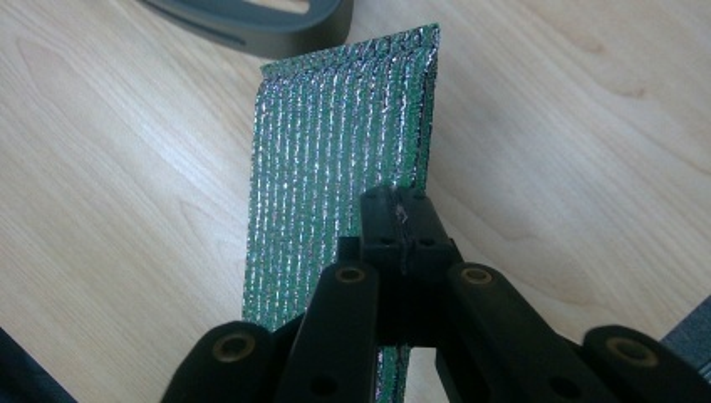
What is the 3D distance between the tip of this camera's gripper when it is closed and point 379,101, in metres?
0.046

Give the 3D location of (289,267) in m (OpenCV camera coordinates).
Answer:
(-0.030, 0.030, 0.167)

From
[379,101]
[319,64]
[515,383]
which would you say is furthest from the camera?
[319,64]

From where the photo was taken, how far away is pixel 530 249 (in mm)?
203

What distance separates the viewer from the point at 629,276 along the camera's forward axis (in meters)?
0.203

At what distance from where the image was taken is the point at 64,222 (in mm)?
207

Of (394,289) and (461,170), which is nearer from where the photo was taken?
(394,289)

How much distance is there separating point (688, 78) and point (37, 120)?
362 millimetres

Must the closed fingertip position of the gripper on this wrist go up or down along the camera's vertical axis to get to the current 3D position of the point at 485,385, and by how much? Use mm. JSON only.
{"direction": "down", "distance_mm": 23}

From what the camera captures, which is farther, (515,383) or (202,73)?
(202,73)

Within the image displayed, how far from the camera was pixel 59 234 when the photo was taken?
20.7 cm

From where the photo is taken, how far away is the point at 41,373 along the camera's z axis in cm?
23.7

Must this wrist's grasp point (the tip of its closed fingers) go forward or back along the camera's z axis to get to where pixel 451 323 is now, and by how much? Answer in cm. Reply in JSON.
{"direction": "back", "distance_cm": 4.2}

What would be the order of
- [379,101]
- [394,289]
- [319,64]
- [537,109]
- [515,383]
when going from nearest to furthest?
[515,383], [394,289], [379,101], [319,64], [537,109]

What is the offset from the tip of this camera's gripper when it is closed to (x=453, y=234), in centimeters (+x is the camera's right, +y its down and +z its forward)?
(4.6, 1.2, 9.1)

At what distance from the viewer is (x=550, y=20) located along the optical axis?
197 mm

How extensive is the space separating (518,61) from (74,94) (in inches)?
9.77

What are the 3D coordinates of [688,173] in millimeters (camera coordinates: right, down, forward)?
(184, -15, 200)

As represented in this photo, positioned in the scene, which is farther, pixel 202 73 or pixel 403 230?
pixel 202 73

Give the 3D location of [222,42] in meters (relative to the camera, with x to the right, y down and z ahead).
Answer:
(-0.073, -0.087, 0.199)

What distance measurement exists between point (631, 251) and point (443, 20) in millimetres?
165

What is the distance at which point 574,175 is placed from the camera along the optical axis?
20.1 centimetres

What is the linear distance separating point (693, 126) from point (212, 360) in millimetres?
261

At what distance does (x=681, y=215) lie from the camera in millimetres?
201

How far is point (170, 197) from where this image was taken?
205 mm

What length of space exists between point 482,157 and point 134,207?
197 millimetres

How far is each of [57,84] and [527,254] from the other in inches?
11.04
